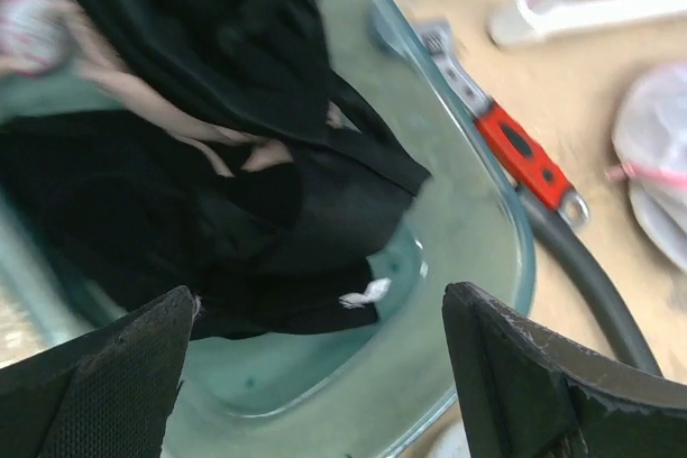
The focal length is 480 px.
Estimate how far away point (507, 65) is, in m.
0.427
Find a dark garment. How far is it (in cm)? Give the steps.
Location: (265, 236)
Opposite edges: (9, 194), (368, 266)
Span in the image = sqrt((368 - 9)**2 + (266 - 194)**2) = 366 px
True span ~ 17.8 cm
Distance from the camera = focal length * true span / span in the image = 480 * 17.8 / 366 = 23.3 cm
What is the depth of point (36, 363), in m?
0.089
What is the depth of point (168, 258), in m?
0.247
